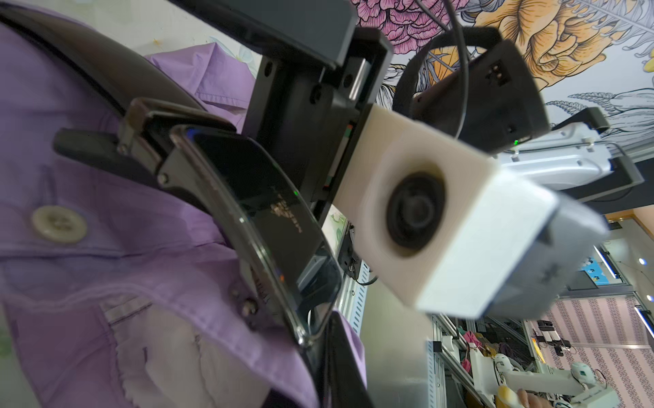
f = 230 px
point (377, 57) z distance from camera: 10.2 cm
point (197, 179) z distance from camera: 7.5 cm
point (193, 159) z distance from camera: 7.5 cm
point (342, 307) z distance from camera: 47.7 cm
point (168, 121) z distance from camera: 8.6 cm
